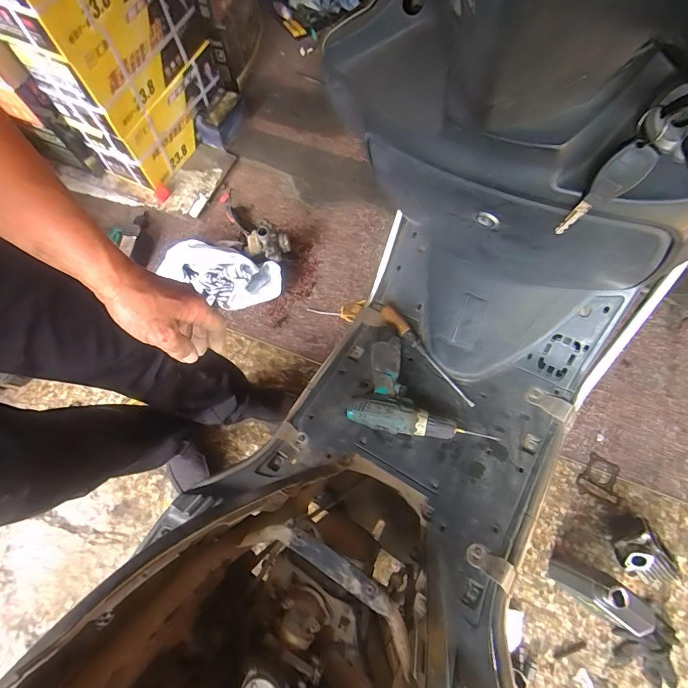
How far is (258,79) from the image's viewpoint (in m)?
1.278

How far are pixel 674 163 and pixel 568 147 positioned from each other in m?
0.072

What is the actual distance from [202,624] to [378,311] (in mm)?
598

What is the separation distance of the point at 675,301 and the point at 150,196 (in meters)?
1.473

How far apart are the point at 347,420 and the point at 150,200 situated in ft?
2.938

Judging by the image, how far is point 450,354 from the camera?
728mm

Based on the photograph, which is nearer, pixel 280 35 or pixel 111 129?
pixel 111 129

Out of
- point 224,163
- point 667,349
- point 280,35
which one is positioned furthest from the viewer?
point 280,35

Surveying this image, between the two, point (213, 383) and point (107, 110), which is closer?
point (213, 383)

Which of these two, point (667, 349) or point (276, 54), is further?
point (276, 54)

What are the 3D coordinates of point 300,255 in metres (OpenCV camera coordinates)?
(-0.125, -0.254, 1.130)

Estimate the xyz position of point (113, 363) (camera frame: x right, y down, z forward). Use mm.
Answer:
(-321, 27, 551)

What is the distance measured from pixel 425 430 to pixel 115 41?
1.038m

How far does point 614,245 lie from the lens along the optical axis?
33.9 cm

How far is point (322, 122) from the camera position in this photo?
125.0cm

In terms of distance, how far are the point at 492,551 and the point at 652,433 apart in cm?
66.4

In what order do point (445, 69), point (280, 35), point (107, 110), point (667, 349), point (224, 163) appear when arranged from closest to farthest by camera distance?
point (445, 69) → point (107, 110) → point (667, 349) → point (224, 163) → point (280, 35)

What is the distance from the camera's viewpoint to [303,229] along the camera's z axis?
1.147m

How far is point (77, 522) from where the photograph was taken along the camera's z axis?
2.958 ft

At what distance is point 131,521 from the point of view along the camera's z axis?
905 mm

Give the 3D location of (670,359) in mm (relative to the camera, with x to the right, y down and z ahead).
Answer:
(846, 40, 1025)

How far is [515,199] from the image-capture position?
1.078 ft

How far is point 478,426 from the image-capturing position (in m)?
0.703
